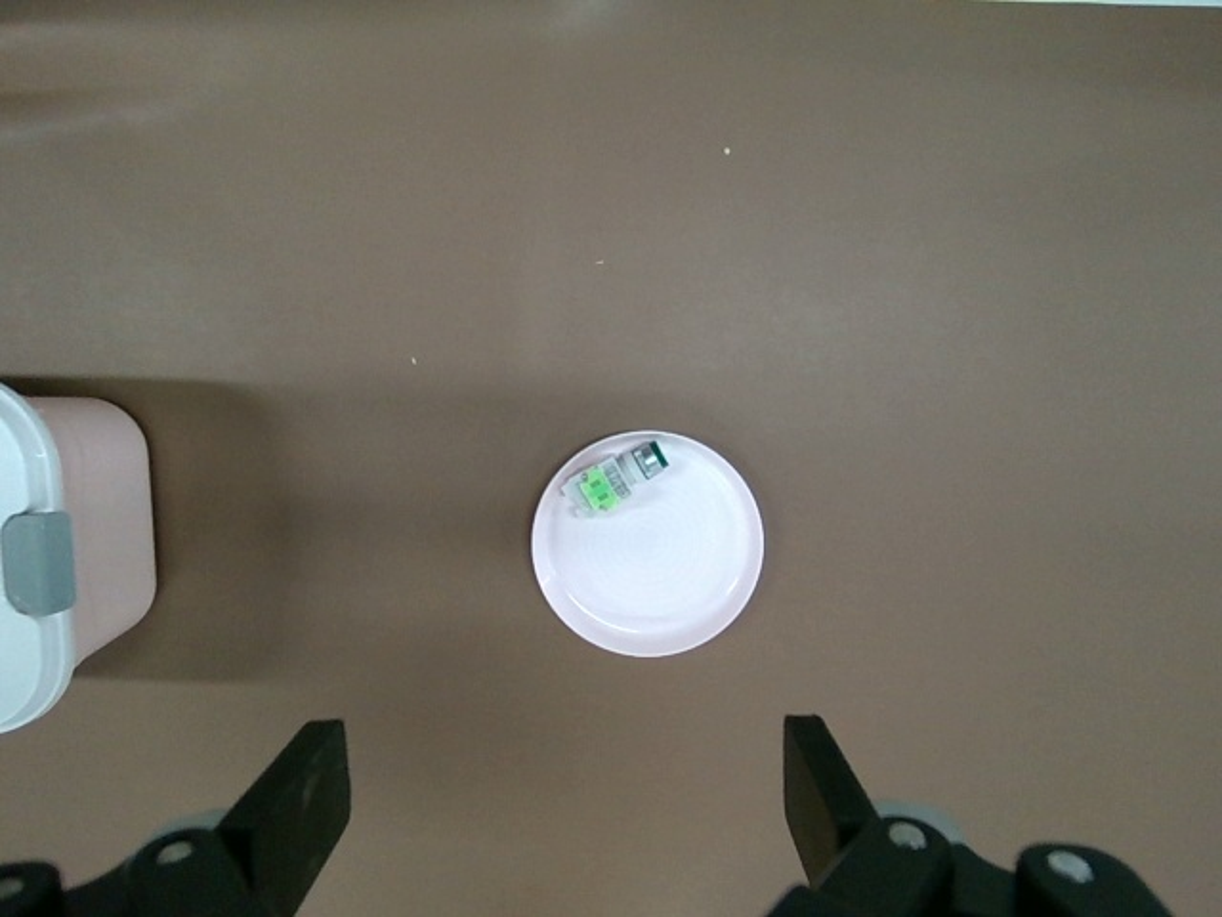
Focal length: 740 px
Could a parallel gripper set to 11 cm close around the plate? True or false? False.
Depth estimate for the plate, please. About 60.6 cm.
